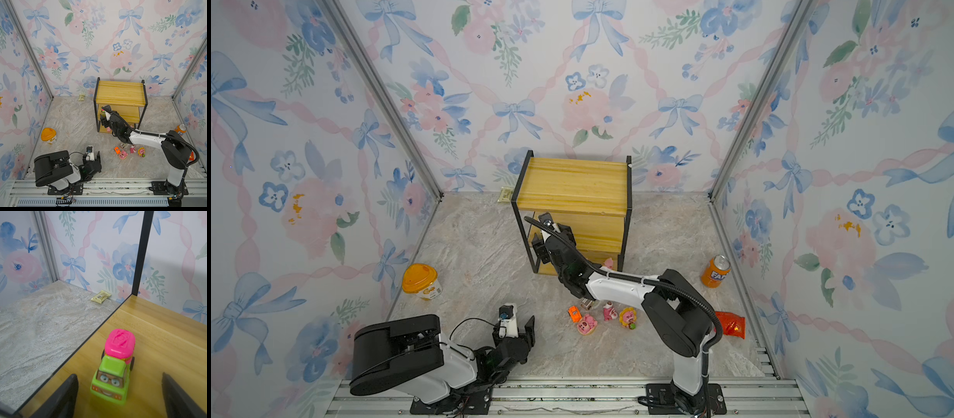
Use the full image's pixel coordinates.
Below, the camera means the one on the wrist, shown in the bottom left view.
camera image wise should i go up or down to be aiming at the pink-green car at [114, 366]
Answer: Looks like up.
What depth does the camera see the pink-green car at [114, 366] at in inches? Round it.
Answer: Estimated at 3 in.
